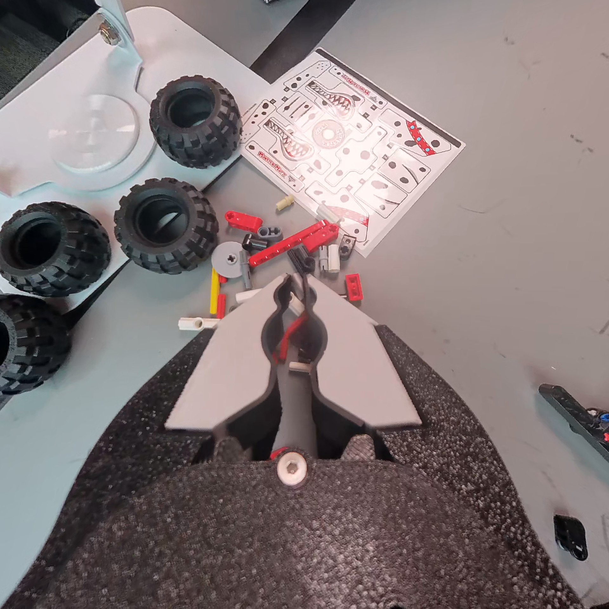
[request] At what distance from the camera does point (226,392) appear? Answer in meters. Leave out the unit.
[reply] 0.072
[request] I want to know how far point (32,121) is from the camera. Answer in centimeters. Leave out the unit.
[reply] 18.7
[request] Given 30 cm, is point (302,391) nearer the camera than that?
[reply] Yes
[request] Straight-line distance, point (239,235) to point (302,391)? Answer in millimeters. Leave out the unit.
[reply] 106
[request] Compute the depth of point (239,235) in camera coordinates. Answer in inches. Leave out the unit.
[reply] 6.6
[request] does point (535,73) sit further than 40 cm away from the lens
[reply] No
